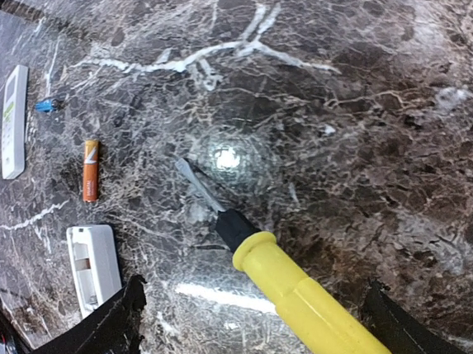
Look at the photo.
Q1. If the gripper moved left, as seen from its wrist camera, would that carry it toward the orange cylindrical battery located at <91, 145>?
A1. yes

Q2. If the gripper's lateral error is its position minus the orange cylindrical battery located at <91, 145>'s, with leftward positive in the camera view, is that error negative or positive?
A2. negative

